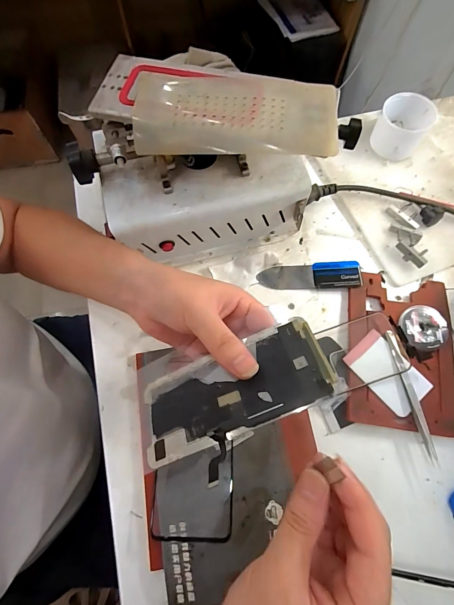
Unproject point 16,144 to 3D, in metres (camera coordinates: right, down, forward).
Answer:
(-0.842, -0.631, 1.254)

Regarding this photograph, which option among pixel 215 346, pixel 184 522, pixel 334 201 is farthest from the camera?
pixel 334 201

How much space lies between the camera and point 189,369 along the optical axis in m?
0.242

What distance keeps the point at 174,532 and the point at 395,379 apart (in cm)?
25.6

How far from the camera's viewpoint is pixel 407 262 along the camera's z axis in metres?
0.375

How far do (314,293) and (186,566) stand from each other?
0.967ft

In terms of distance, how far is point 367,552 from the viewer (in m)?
0.161

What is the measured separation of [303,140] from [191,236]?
0.152 metres

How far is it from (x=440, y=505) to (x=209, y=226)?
0.356 meters

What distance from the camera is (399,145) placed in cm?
40.3

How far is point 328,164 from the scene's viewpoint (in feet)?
1.399

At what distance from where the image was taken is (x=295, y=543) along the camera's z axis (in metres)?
0.172

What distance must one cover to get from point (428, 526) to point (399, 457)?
0.060m

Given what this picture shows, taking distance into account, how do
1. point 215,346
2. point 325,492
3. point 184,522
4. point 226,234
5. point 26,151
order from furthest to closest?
point 26,151 > point 226,234 > point 184,522 > point 215,346 > point 325,492

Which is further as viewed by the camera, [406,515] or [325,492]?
[406,515]

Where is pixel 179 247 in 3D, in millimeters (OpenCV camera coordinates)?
(-54, -63, 363)

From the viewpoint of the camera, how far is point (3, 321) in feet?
1.020

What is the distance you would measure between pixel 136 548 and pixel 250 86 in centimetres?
42.6

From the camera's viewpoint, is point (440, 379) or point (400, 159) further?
point (400, 159)

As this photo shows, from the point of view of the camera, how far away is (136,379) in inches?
13.30

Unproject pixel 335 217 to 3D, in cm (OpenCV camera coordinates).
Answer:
(14.1, -11.1, 40.7)

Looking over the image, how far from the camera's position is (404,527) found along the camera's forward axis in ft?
0.953

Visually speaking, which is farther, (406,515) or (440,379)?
(440,379)
